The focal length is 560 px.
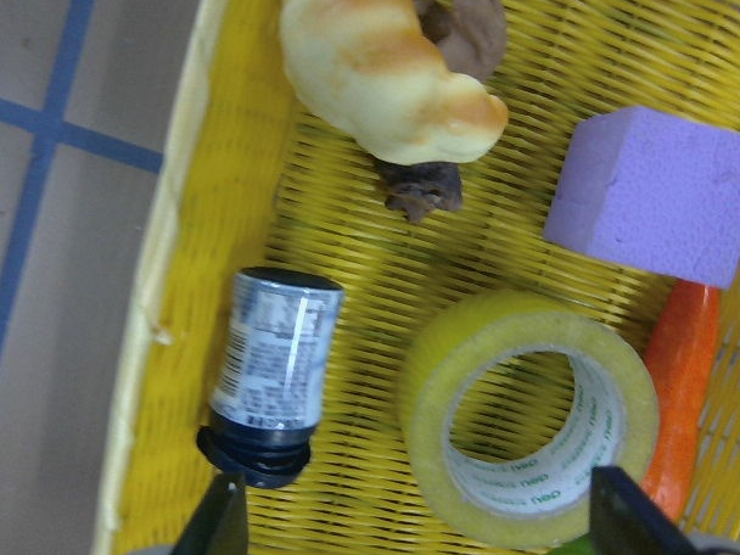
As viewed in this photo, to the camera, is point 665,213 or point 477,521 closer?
point 665,213

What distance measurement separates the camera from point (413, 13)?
0.199 meters

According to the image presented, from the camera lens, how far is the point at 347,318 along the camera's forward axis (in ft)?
0.905

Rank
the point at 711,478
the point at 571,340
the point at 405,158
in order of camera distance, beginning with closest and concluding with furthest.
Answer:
the point at 405,158 → the point at 571,340 → the point at 711,478

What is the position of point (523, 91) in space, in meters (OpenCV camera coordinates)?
(0.071, -0.086, 0.259)

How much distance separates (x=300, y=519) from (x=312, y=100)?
0.212 m

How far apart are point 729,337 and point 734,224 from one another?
0.088m

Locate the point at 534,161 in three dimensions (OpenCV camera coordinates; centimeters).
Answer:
(7.8, -5.5, 26.6)

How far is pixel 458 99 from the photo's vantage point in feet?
0.643

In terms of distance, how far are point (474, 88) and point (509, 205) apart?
0.083 meters

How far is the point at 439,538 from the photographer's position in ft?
0.998

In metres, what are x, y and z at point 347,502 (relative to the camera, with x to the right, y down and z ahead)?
(-0.012, 0.118, 0.296)

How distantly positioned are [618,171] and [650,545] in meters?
0.142

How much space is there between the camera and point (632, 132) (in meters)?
0.210

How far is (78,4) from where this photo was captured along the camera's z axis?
0.246 metres

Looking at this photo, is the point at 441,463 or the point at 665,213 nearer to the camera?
the point at 665,213

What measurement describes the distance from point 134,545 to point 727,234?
26.9cm

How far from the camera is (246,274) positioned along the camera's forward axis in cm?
23.1

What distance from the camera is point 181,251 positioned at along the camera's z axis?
0.694 feet

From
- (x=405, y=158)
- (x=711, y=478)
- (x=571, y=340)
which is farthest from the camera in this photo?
(x=711, y=478)

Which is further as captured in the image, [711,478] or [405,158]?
[711,478]

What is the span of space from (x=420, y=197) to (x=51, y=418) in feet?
0.703

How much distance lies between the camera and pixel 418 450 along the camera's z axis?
9.33 inches
